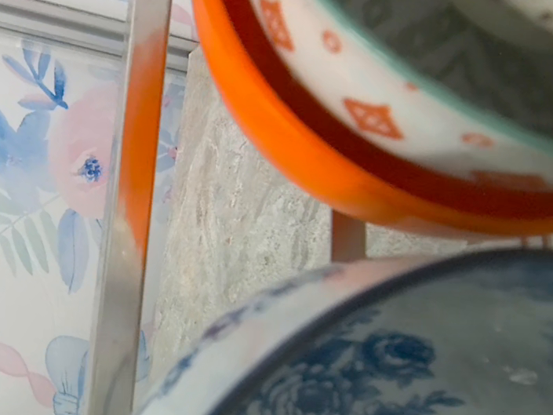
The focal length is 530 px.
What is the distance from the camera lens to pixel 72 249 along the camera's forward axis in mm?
559

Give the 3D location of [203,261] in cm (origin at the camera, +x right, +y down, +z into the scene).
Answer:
(-6.4, 4.4, 46.3)

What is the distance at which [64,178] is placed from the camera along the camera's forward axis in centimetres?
56.1

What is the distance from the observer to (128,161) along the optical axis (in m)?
0.150

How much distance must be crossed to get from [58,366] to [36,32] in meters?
0.348

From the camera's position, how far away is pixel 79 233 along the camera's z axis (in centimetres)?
56.5

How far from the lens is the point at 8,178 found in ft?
1.730

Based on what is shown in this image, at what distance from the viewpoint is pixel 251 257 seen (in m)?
0.393

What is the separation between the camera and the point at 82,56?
1.901 ft

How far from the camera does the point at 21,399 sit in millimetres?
513

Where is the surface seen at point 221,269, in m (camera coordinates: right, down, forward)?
(-0.046, 0.047, 0.430)

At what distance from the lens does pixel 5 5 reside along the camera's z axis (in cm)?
51.1

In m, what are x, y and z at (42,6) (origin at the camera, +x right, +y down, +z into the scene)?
(-0.245, -0.204, 0.529)
